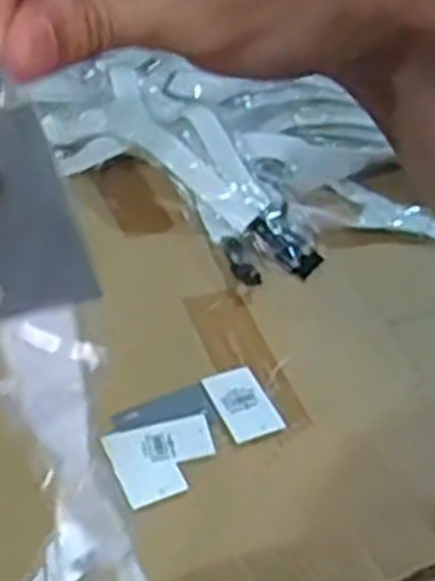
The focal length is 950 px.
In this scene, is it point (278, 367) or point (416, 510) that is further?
point (278, 367)

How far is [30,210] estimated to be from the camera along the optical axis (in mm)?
253

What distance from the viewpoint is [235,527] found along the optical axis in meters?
0.624

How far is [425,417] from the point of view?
733 mm

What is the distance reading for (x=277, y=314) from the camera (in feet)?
2.523

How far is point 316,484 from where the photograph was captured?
65.0 cm

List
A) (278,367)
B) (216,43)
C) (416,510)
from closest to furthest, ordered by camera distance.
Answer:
(216,43) < (416,510) < (278,367)

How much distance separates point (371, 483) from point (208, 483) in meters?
0.111

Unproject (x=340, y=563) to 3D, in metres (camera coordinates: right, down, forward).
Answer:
(0.078, 0.173, 0.599)

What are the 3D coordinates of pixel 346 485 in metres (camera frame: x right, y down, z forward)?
(0.088, 0.134, 0.647)

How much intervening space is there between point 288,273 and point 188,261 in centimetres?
8.6

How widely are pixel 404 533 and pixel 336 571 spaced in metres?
0.052

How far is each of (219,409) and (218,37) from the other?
18.81 inches

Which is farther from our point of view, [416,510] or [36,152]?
[416,510]

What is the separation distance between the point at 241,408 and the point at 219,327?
9.0 cm

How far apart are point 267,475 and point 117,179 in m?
0.391

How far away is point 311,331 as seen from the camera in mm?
752

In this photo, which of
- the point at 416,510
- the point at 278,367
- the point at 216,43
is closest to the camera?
the point at 216,43

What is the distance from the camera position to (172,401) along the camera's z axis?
70.2 cm

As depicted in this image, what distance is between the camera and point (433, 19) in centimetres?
25.8

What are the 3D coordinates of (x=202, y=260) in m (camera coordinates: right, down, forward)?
(-0.013, -0.026, 0.814)

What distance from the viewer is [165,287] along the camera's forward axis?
784 millimetres
